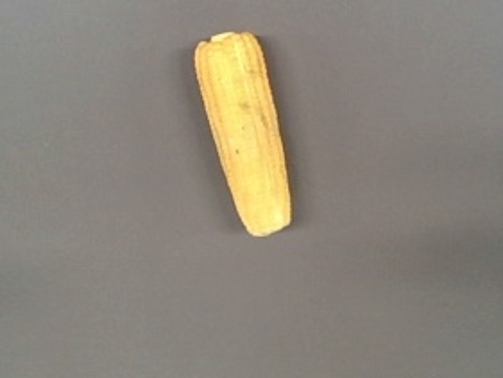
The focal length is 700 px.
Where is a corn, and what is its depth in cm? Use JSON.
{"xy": [228, 61], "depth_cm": 50.0}
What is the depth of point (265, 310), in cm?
58.5
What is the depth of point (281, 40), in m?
0.538
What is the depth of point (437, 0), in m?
0.529
